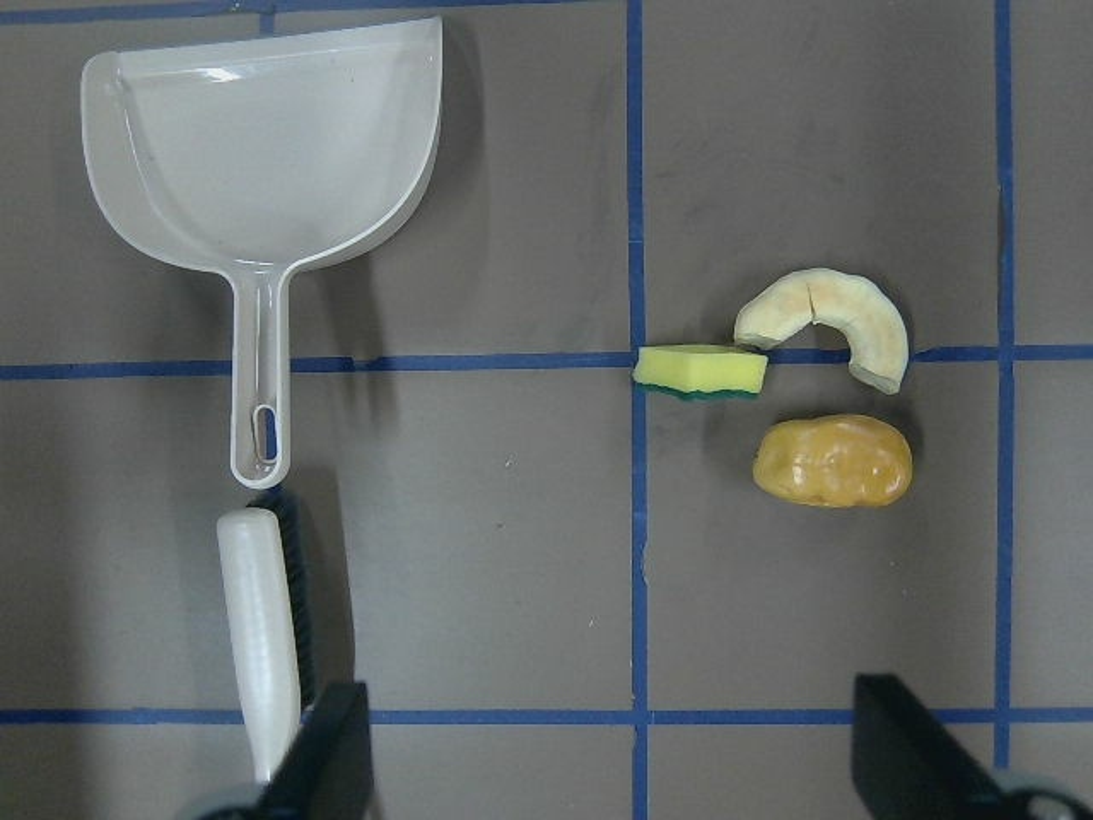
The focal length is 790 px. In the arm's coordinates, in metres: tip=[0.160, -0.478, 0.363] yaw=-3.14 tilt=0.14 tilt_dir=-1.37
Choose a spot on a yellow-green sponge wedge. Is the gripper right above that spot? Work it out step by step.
Yellow-green sponge wedge: at (689, 371)
Where the gripper would land: (590, 518)
Gap right in the image ≈ 0.060 m
Gap up in the image ≈ 0.092 m
Image right, in the arm's axes = (cos(yaw), sin(yaw)) = (cos(-3.14), sin(-3.14)) = (-1.000, -0.002)
Image up, in the arm's axes = (-sin(yaw), cos(yaw)) = (0.002, -1.000)
Move = gap right × image right + gap up × image up = 0.060 × (-1.000, -0.002) + 0.092 × (0.002, -1.000) = (-0.060, -0.092) m
New position = tip + move = (0.160, -0.478) + (-0.060, -0.092) = (0.100, -0.570) m
Distance to move = √((-0.060)² + (-0.092)²) = 0.110 m
Lined up (within 0.02 m)? 0.110 ≥ 0.02, so no
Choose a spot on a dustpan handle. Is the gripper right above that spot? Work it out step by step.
Dustpan handle: at (260, 349)
Where the gripper would land: (590, 518)
Gap right in the image ≈ -0.188 m
Gap up in the image ≈ 0.108 m
Image right, in the arm's axes = (cos(yaw), sin(yaw)) = (cos(-3.14), sin(-3.14)) = (-1.000, -0.002)
Image up, in the arm's axes = (-sin(yaw), cos(yaw)) = (0.002, -1.000)
Move = gap right × image right + gap up × image up = -0.188 × (-1.000, -0.002) + 0.108 × (0.002, -1.000) = (0.188, -0.108) m
New position = tip + move = (0.160, -0.478) + (0.188, -0.108) = (0.348, -0.586) m
Distance to move = √(0.188² + (-0.108)²) = 0.217 m
Lined up (within 0.02 m)? 0.217 ≥ 0.02, so no
